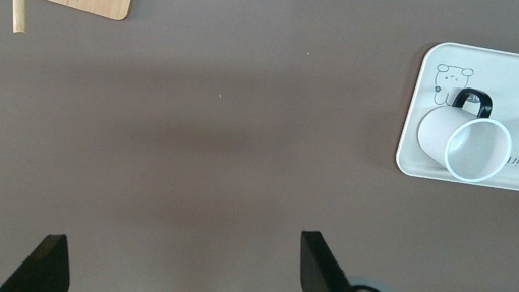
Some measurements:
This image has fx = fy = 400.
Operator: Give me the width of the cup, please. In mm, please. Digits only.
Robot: 93
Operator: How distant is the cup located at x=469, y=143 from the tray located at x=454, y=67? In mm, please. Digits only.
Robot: 126
